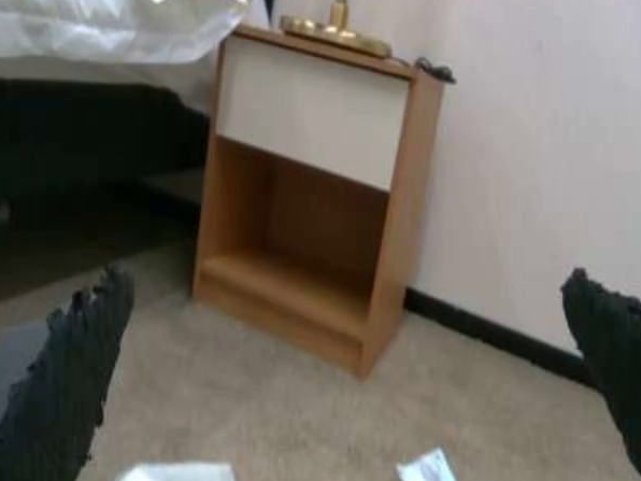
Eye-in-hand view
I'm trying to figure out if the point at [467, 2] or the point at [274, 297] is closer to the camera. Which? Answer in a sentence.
Between the point at [467, 2] and the point at [274, 297], the one more in the foreground is the point at [274, 297].
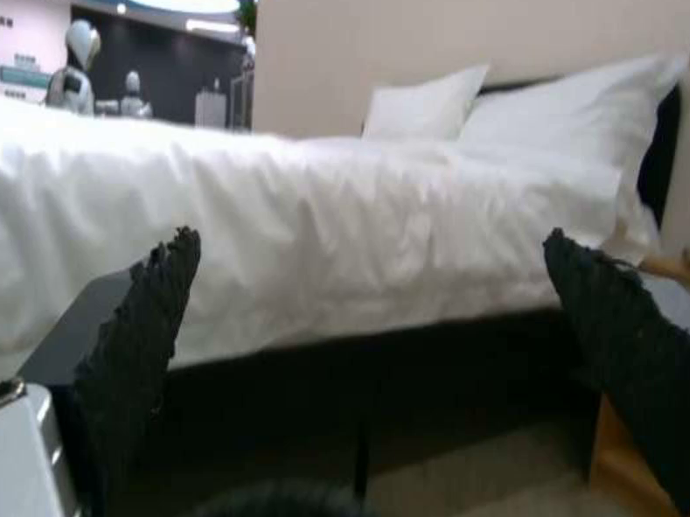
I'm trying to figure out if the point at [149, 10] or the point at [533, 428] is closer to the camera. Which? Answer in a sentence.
Between the point at [149, 10] and the point at [533, 428], the one more in the foreground is the point at [533, 428].
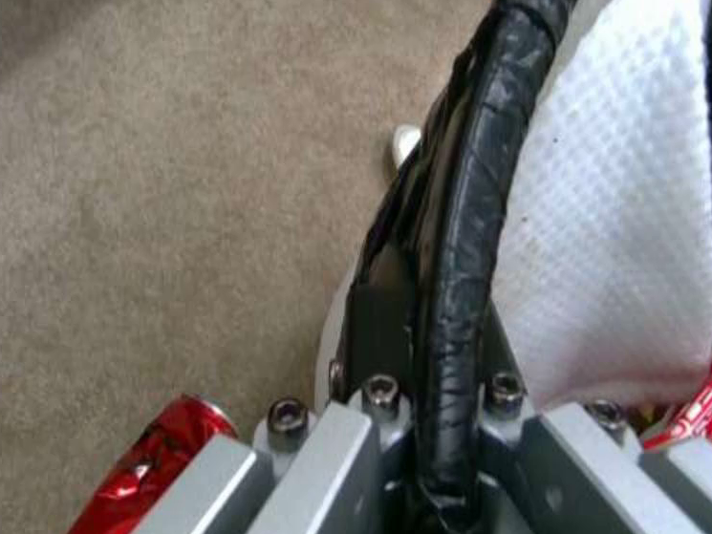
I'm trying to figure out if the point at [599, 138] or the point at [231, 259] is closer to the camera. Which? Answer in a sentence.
Between the point at [599, 138] and the point at [231, 259], the one more in the foreground is the point at [599, 138].
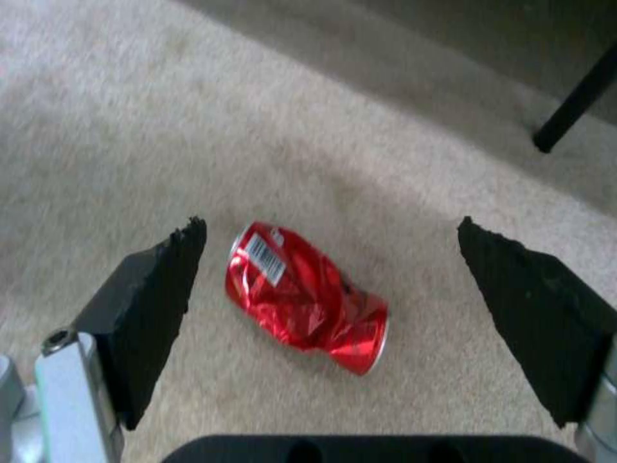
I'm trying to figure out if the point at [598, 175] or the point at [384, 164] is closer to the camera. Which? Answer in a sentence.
Between the point at [598, 175] and the point at [384, 164], the one more in the foreground is the point at [384, 164].
